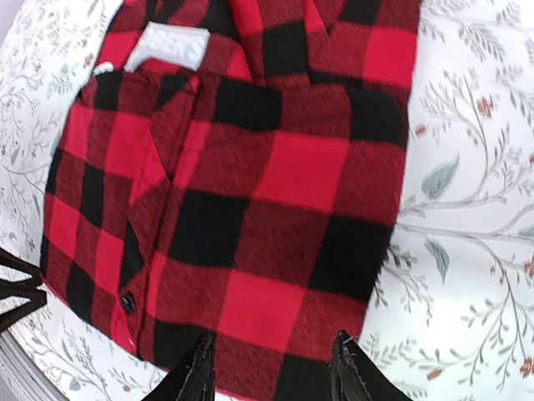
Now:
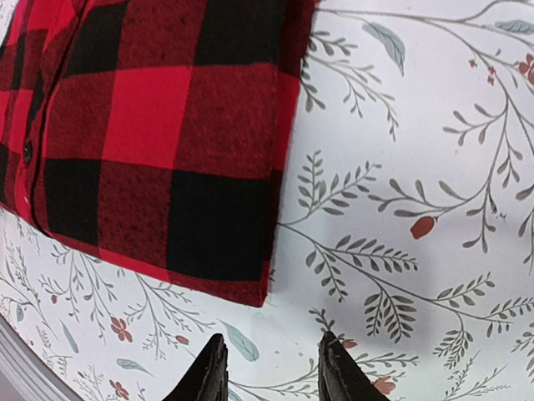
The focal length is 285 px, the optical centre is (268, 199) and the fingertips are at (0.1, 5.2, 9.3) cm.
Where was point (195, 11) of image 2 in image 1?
[312, 246]
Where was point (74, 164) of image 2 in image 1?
[188, 331]
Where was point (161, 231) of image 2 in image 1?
[270, 385]
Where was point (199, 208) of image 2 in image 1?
[302, 375]
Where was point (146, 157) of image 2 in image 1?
[261, 340]
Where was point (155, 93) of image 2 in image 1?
[272, 298]
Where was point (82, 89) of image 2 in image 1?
[197, 278]
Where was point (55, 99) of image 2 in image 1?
[165, 275]
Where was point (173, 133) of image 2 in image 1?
[287, 329]
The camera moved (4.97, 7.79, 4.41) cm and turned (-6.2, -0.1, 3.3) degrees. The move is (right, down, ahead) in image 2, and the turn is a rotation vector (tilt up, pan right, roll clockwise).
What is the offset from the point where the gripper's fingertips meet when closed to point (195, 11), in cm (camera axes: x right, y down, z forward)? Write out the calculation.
Match in image 1: (312, 246)
Lens distortion: too large to triangulate
Estimated depth ≈ 9.2 cm
Right of the camera ≈ -2.8 cm
Down from the camera ≈ -7.3 cm
Offset = (right, down, depth) − fingertips = (-2.8, -7.3, 9.2) − (0.1, 5.2, 9.3) = (-2.9, -12.5, -0.1) cm
Between the fingers? no
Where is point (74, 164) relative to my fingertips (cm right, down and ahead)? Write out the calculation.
Match in image 1: (188, 331)
Lens distortion: too large to triangulate
Estimated depth ≈ 11.3 cm
Right of the camera ≈ -9.2 cm
Down from the camera ≈ -1.6 cm
Offset = (right, down, depth) − fingertips = (-9.2, -1.6, 11.3) − (0.1, 5.2, 9.3) = (-9.3, -6.8, 2.0) cm
Between the fingers? no
